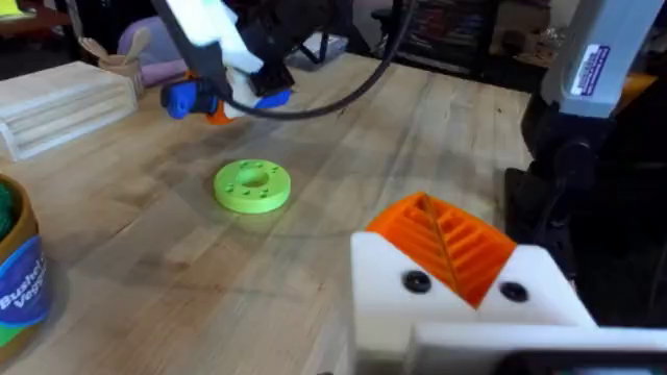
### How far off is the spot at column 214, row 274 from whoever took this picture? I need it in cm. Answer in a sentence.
The camera depth at the spot at column 214, row 274 is 35 centimetres.

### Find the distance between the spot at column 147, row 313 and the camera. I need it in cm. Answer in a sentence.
Along the camera's viewing axis, the spot at column 147, row 313 is 31 centimetres out.

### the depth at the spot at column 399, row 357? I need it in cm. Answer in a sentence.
The spot at column 399, row 357 appears at a camera distance of 9 centimetres.

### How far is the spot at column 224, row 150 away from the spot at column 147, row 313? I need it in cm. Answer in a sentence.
Measured point to point, the spot at column 224, row 150 and the spot at column 147, row 313 are 27 centimetres apart.

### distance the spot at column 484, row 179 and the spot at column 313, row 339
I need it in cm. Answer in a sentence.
The estimated distance from the spot at column 313, row 339 to the spot at column 484, row 179 is 36 centimetres.

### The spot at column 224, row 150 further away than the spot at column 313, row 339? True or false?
true

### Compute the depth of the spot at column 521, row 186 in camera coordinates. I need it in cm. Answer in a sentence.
The range from the camera to the spot at column 521, row 186 is 46 centimetres.

